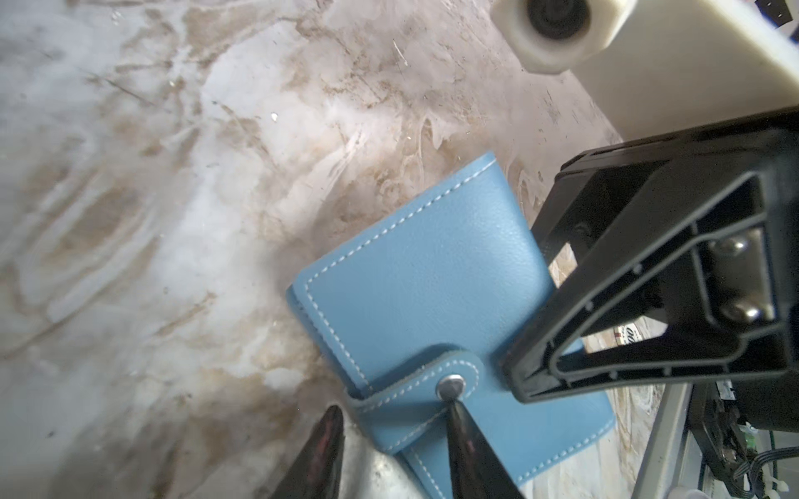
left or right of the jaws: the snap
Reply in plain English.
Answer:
From what I can see, right.
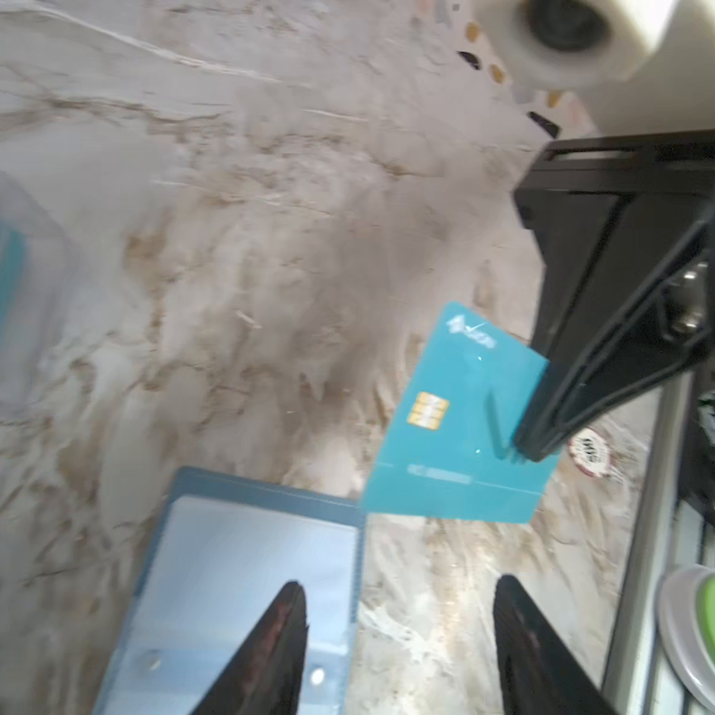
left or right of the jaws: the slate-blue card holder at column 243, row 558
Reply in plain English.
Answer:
From what I can see, left.
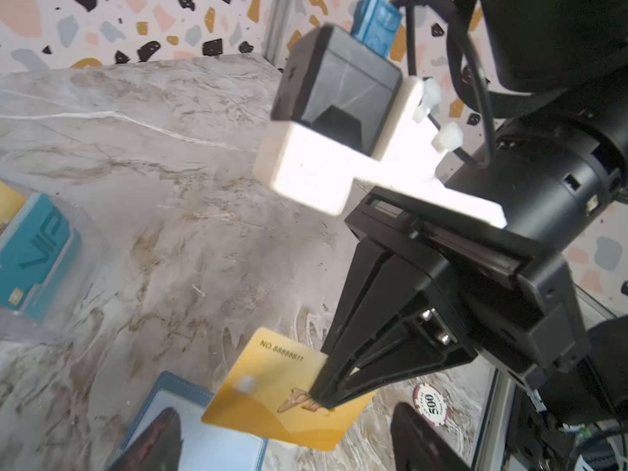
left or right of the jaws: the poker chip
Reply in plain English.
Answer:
From what I can see, right.
